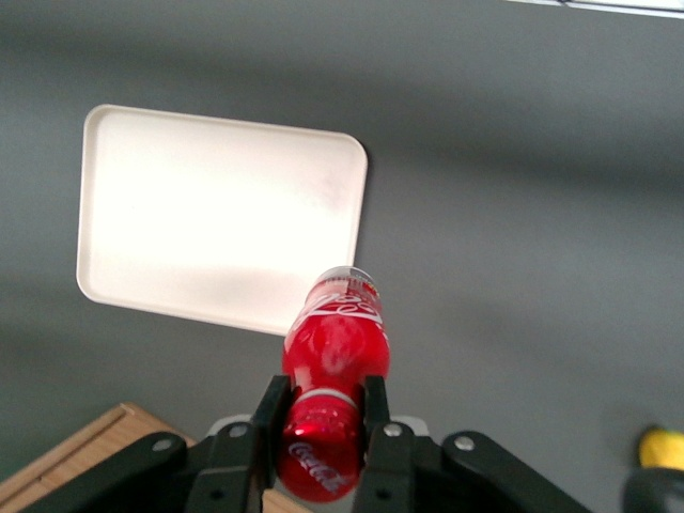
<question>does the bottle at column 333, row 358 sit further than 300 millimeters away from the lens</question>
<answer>Nope</answer>
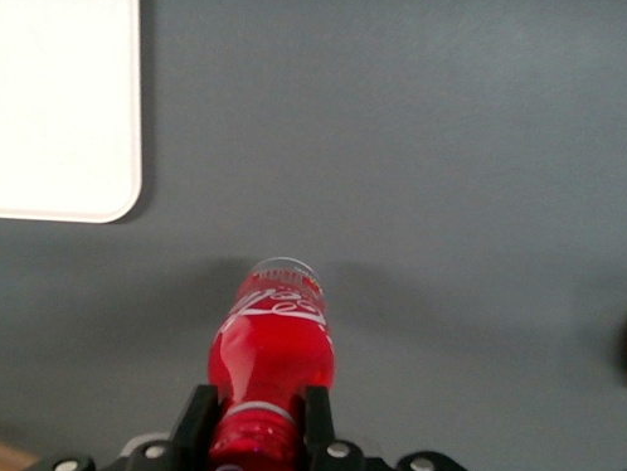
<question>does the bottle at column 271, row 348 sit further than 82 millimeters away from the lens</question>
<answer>Yep</answer>
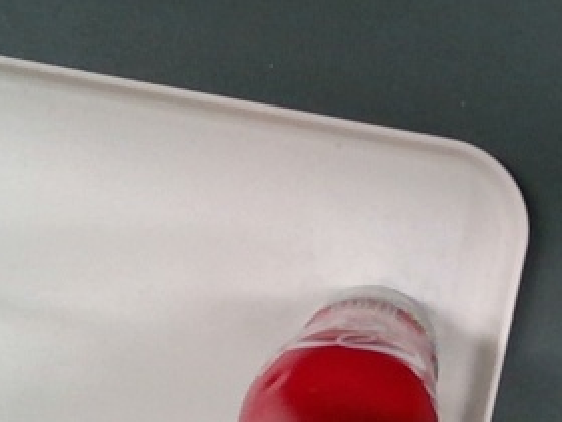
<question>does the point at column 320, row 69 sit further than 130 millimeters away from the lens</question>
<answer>Yep</answer>
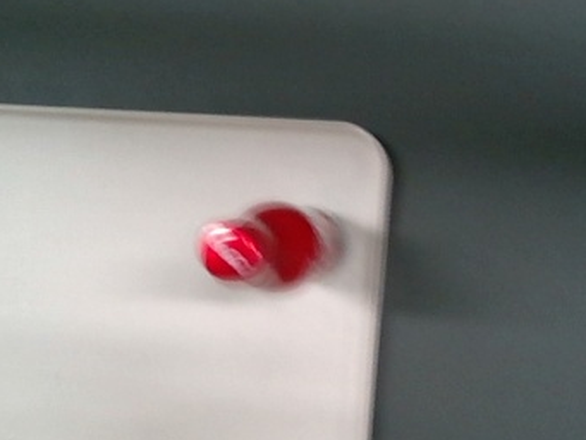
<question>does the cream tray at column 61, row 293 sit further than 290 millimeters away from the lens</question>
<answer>Yep</answer>
